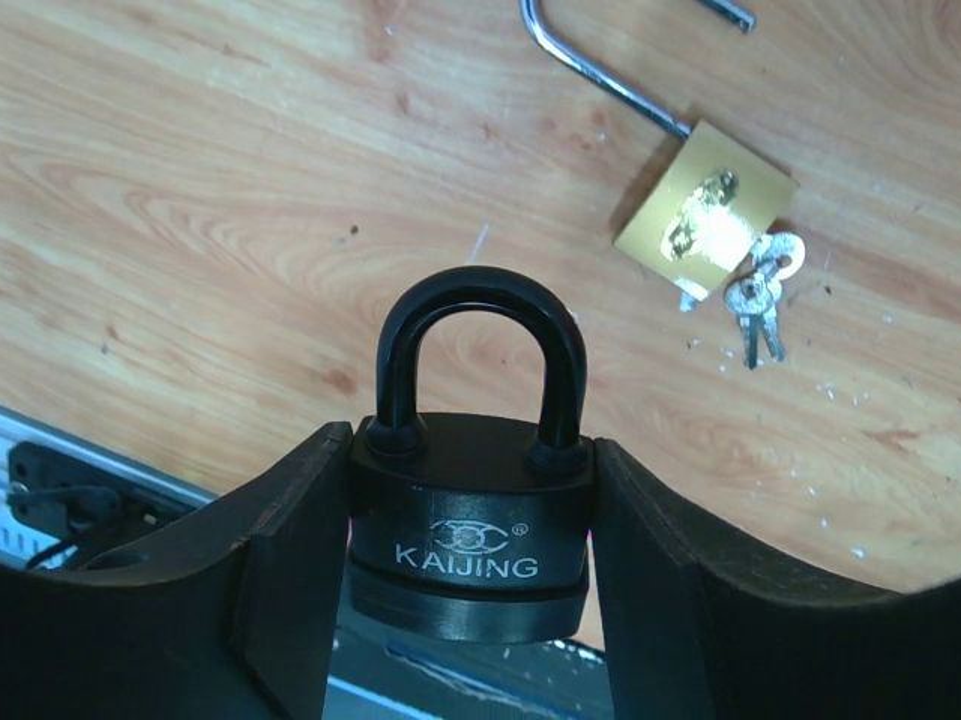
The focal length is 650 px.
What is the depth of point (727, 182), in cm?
23.7
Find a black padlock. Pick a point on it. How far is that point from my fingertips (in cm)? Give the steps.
Where the fingertips would meet: pixel (472, 447), depth ≈ 14.9 cm
Black padlock: pixel (475, 488), depth ≈ 12.7 cm
Ahead = object depth − fingertip depth = 12.7 − 14.9 = -2.2 cm
Right of the fingertips ≈ 0.1 cm
Down from the fingertips ≈ 0.5 cm
Distance = √(ahead² + right² + down²) = √((-2.2)² + 0.1² + 0.5²) = 2.3 cm
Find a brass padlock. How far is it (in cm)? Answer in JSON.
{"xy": [713, 206], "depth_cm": 24.2}
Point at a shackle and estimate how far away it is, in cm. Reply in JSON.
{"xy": [466, 288], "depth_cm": 12.7}
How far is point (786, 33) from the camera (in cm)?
22.5
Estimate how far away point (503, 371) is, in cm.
31.3
